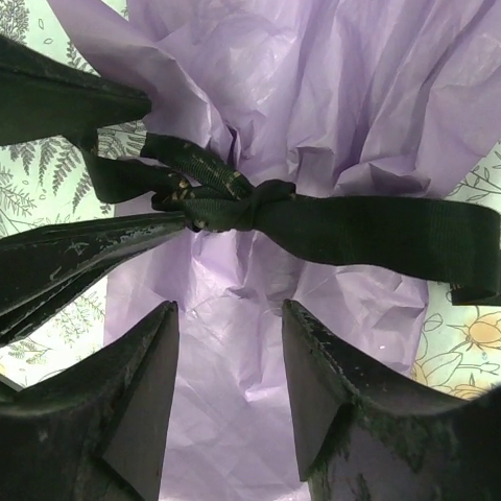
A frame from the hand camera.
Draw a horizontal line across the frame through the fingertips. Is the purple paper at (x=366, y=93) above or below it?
above
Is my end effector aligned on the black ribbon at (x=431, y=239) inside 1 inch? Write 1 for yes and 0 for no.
0
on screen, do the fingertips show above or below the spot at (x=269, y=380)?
above
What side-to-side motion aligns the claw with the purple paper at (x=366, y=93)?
right: 2.0 inches
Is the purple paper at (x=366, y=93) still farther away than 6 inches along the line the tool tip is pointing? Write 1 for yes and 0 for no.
0
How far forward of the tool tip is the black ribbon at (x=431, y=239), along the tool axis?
0.3 inches
